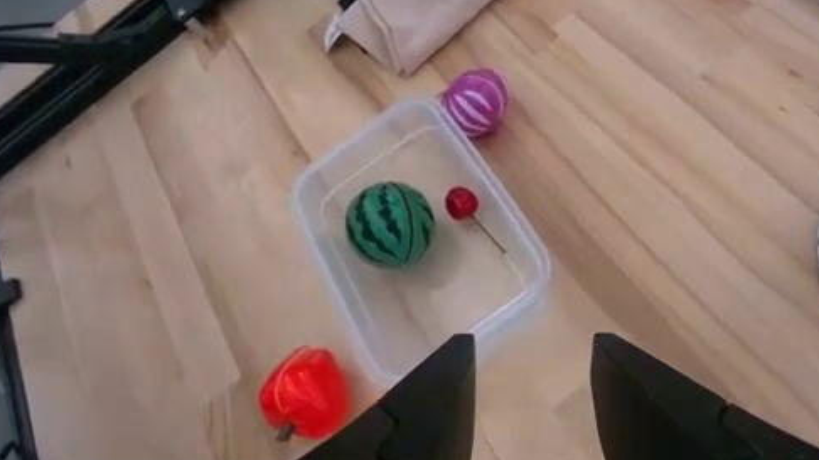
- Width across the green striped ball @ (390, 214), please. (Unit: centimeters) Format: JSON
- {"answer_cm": 5.9}
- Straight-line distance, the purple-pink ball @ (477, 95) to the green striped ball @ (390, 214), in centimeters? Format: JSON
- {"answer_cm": 11.4}
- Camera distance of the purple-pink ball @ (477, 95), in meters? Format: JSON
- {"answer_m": 0.402}
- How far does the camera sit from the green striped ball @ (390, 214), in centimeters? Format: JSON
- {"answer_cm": 36.5}
